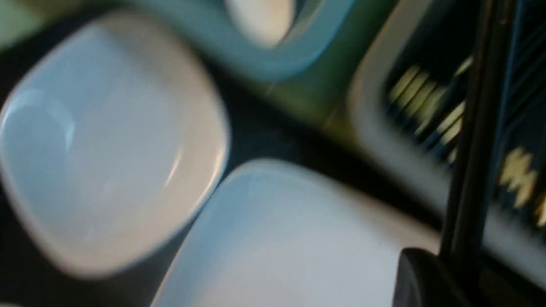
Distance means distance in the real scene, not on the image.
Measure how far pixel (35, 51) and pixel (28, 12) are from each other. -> That's roughly 1.5in.
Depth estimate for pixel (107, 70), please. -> Pixel (107, 70) sits about 11.3in away.
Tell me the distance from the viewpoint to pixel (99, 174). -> That's 11.5in.
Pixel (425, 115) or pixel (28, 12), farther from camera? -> Probably pixel (28, 12).
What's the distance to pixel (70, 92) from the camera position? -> Its depth is about 11.2in.
